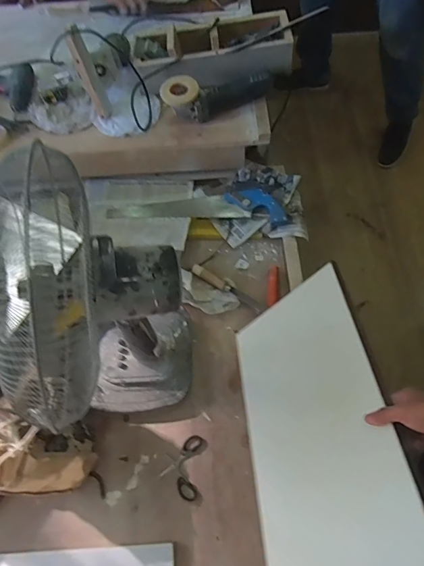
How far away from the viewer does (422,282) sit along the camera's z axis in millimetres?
1479

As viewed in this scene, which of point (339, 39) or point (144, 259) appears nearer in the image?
point (144, 259)

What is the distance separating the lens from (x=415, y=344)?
4.535ft

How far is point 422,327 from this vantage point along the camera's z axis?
1409 mm

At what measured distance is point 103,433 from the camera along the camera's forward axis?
934mm

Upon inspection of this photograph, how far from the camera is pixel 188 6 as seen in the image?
4.324 ft

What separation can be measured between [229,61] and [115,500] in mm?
1125

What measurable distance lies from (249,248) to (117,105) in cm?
53.5

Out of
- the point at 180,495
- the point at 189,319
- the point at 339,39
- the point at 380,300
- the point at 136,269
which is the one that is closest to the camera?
the point at 136,269

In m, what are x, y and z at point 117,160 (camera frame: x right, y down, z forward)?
(-0.258, -0.335, 1.116)

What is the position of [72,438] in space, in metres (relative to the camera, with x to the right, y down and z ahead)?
(-0.292, 0.326, 0.856)

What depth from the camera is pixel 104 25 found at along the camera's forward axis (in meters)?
1.334

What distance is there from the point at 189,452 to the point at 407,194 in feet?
4.347

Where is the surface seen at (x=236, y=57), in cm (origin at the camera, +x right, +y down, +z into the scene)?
(6.7, -60.8, 110.1)

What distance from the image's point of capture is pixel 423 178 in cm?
165.7

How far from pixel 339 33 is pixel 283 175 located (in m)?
1.084

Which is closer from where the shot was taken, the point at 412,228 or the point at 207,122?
the point at 207,122

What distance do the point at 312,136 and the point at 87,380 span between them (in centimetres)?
158.9

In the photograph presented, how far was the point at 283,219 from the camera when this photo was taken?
3.590 ft

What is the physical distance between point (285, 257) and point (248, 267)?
10.4cm

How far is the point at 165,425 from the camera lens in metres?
0.946

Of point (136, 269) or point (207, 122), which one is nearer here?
point (136, 269)

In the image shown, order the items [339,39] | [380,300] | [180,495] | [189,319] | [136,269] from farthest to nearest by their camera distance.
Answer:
[339,39] → [380,300] → [189,319] → [180,495] → [136,269]
